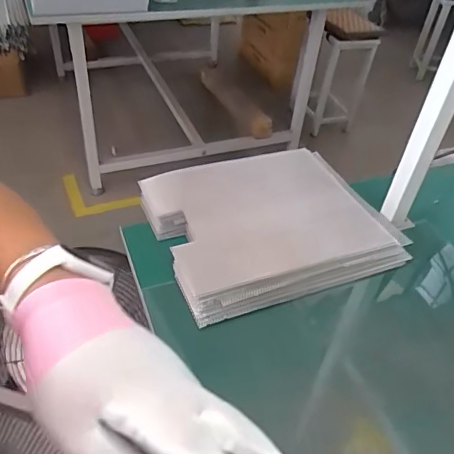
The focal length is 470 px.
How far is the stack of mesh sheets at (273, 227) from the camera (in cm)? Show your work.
Endpoints: (188, 307), (408, 240)
Real span ≈ 37.3 cm
Apparent span = sqrt((408 - 188)^2 + (307 - 240)^2) = 230 px
Distance = focal length * real span / apparent span = 470 * 37.3 / 230 = 76.2 cm
